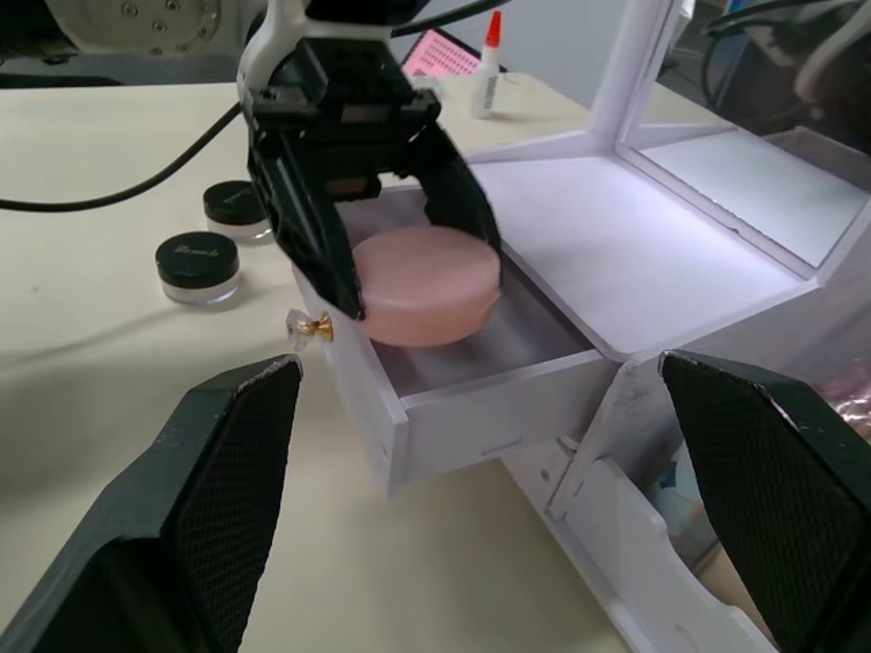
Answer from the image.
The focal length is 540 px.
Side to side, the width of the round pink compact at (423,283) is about 46 mm.
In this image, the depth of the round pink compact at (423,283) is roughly 171 mm.
